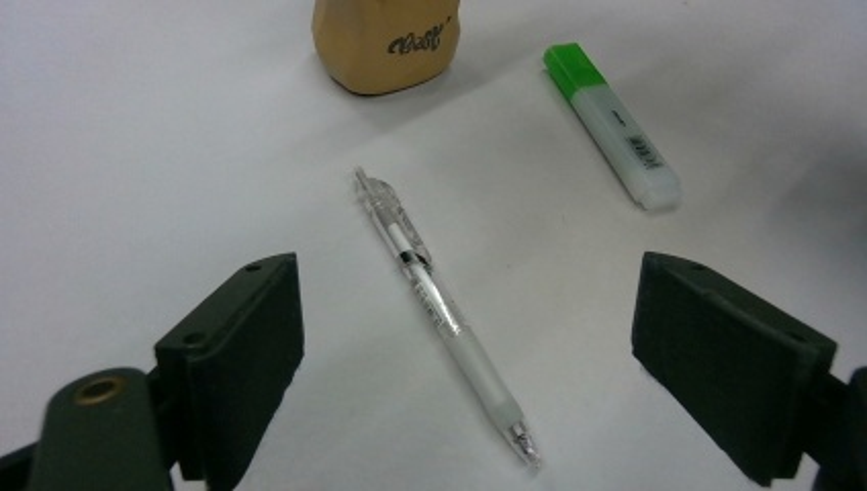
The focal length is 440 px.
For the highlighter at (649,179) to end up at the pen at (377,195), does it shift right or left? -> Left
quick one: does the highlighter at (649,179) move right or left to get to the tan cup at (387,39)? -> Left
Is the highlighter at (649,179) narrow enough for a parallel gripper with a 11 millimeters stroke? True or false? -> False
